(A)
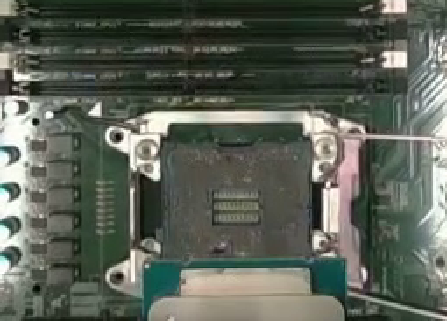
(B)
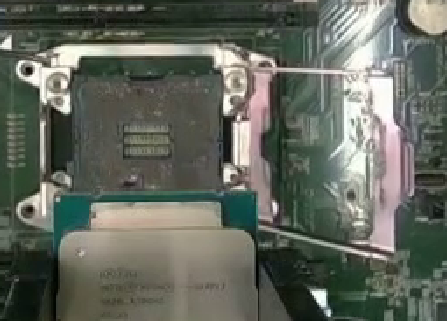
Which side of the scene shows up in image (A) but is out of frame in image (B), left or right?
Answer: left
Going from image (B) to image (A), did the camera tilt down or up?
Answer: up
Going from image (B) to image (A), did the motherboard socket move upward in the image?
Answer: no
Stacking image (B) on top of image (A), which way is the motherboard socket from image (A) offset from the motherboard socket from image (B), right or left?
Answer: right
